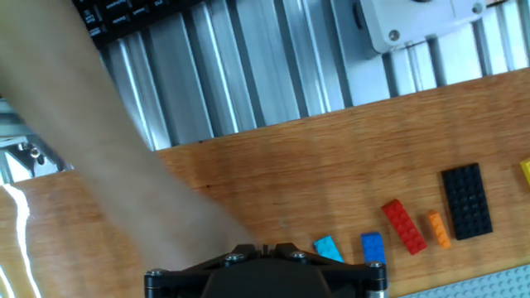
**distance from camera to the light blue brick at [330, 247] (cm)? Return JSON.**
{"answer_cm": 34}

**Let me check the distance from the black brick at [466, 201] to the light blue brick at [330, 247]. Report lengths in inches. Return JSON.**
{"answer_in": 5}

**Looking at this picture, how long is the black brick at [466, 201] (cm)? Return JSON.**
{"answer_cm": 6}

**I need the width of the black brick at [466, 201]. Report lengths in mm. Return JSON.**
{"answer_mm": 33}

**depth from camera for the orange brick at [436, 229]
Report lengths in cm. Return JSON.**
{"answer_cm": 33}

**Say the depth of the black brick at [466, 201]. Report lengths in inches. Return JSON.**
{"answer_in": 13}

